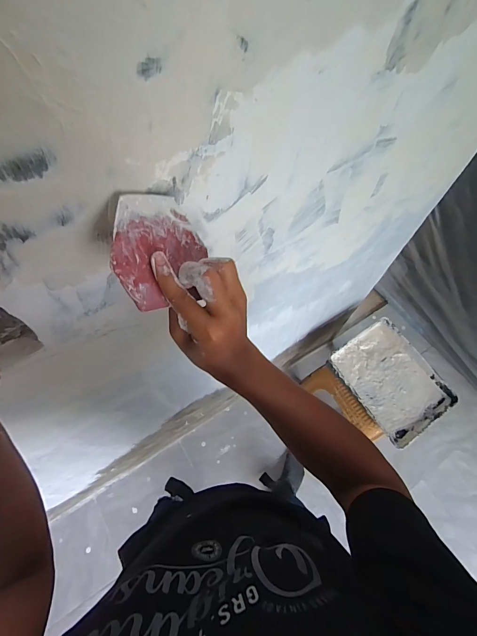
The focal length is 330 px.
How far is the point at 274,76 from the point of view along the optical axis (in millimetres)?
289

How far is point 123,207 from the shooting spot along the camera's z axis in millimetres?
282

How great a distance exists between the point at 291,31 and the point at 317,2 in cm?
2.7

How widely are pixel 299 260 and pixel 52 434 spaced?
588 millimetres

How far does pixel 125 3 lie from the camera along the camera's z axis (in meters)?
0.195

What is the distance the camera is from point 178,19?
0.215 meters

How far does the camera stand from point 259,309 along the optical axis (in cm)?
71.4

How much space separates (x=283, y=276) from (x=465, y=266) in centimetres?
78.8

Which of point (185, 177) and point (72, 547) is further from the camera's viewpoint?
point (72, 547)

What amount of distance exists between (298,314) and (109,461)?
2.526 feet

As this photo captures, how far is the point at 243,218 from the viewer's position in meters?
0.425

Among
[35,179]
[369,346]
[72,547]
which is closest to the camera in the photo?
[35,179]

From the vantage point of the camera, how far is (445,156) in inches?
24.34

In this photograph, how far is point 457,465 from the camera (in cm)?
139.5

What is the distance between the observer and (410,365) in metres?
1.117

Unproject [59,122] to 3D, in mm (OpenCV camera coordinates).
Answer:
(-123, -133, 223)

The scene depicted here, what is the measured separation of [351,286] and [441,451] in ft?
3.101

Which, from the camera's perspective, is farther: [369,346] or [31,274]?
[369,346]

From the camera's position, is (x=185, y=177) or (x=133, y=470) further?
(x=133, y=470)

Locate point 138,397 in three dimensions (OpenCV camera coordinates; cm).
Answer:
(-22.2, 17.7, 72.3)

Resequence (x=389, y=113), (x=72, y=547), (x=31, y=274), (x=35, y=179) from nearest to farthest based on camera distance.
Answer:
(x=35, y=179) → (x=31, y=274) → (x=389, y=113) → (x=72, y=547)

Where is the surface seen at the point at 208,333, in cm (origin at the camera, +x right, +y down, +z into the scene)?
(-2.7, 1.4, 28.6)

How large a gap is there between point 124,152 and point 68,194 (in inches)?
2.26
